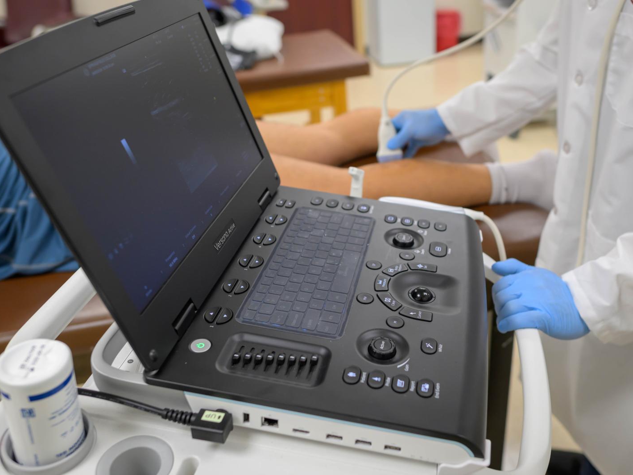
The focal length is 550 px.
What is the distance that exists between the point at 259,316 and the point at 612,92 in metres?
0.66

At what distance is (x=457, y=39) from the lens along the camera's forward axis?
14.8ft

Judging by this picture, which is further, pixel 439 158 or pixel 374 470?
pixel 439 158

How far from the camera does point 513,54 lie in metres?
2.79

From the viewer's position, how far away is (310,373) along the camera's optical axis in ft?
1.58

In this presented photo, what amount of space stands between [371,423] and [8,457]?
0.29 meters

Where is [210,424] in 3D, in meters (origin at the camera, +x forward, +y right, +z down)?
(0.47, -0.09, 0.16)

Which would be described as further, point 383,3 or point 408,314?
point 383,3

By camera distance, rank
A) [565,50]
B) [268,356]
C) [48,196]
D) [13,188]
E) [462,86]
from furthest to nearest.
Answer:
[462,86] > [13,188] > [565,50] > [268,356] > [48,196]

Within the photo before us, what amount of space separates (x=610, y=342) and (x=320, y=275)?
63 centimetres

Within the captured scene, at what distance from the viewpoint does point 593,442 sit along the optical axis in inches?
41.6

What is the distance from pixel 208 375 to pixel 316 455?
114 millimetres

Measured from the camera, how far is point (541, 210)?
1191 mm

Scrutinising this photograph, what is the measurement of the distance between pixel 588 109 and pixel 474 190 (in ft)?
1.04

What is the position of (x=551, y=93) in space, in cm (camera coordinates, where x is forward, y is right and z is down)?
(113, 49, -30)

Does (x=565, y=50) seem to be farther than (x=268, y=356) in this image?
Yes

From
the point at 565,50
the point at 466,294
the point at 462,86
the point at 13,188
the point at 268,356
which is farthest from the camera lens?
the point at 462,86

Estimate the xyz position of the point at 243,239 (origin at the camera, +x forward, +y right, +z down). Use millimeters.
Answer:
(665, -86, 3)

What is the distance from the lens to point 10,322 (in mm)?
1101

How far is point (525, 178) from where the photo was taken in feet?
3.91

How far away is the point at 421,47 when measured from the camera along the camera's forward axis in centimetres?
422

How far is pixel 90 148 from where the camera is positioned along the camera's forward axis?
1.52 ft

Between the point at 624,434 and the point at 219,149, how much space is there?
0.89m
